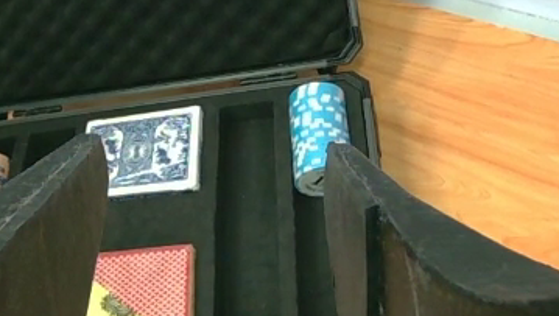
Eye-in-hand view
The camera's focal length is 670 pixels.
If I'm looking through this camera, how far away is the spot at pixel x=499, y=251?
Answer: approx. 89 millimeters
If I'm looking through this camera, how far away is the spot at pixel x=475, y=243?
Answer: approx. 90 millimeters
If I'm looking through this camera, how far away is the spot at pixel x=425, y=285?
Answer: approx. 74 millimeters
